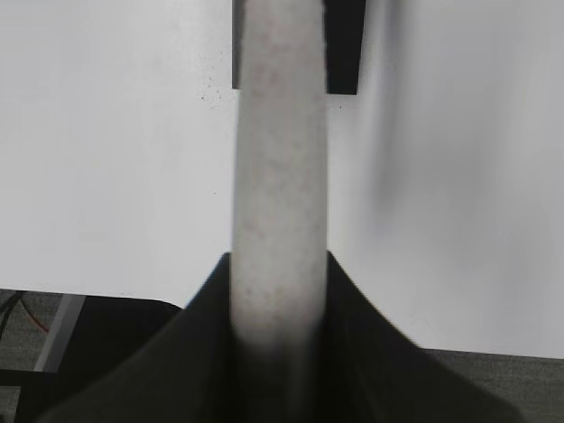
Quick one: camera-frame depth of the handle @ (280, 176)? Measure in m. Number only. 0.089
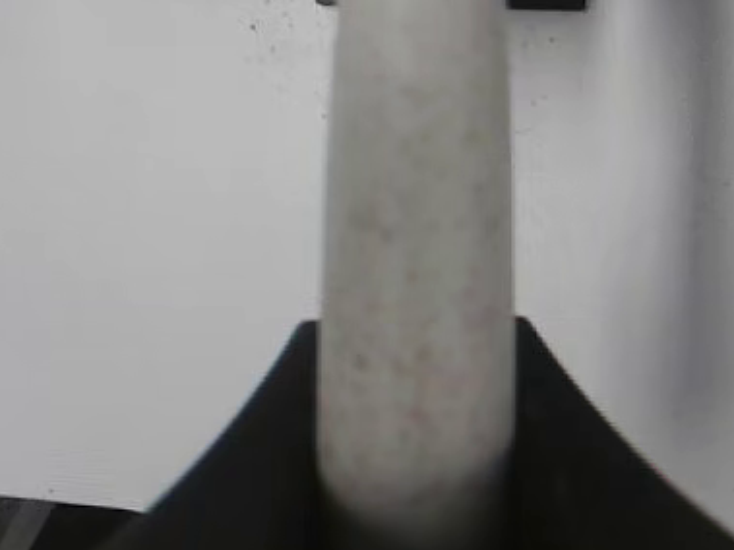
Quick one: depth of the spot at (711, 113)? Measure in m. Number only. 0.264
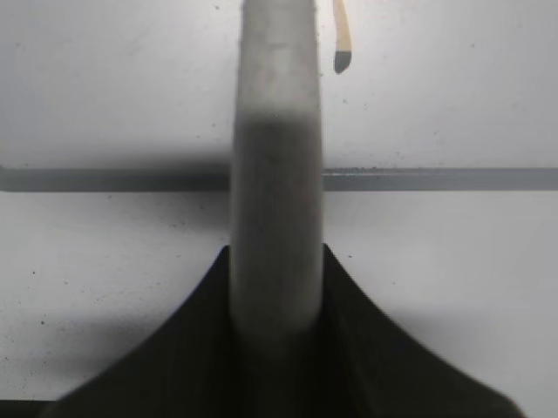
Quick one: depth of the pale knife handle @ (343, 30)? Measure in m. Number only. 0.130
